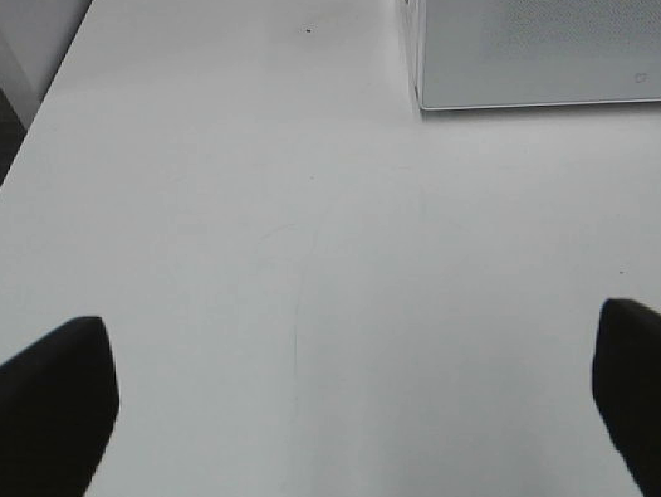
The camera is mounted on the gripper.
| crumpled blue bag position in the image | Crumpled blue bag not visible. |
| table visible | True. |
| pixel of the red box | No red box visible. |
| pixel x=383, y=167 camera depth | 0.51 metres. |
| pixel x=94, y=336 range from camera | 0.12 metres. |
